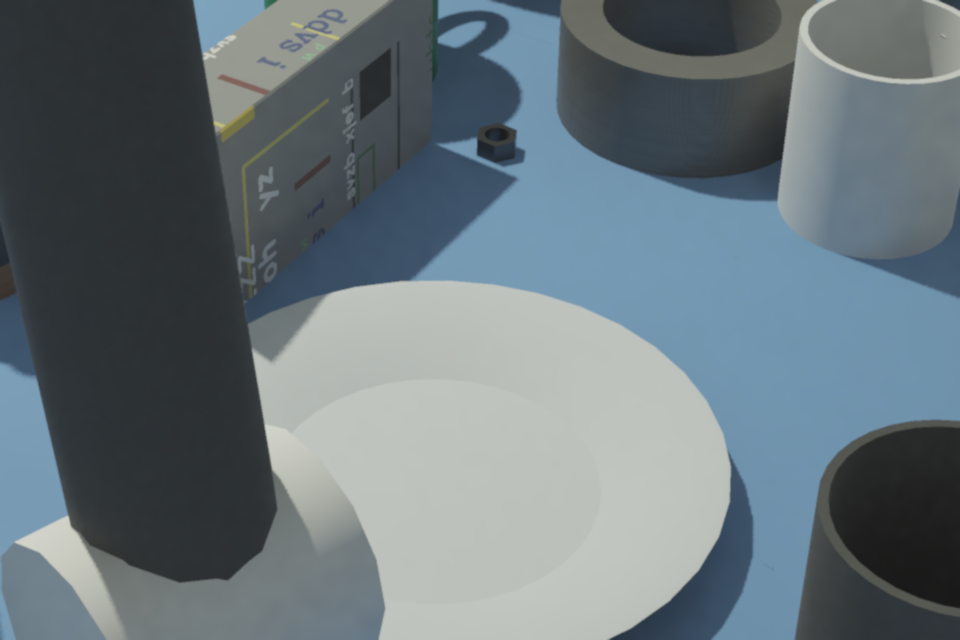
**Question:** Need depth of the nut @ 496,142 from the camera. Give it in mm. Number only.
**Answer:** 879

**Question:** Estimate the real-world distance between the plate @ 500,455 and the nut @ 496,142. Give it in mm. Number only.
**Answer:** 193

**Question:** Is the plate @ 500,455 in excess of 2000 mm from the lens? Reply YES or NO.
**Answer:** NO.

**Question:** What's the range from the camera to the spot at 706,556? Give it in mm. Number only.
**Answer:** 674

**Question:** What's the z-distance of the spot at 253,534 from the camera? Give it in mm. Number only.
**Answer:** 519

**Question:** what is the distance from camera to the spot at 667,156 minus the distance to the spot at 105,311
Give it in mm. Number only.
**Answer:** 397

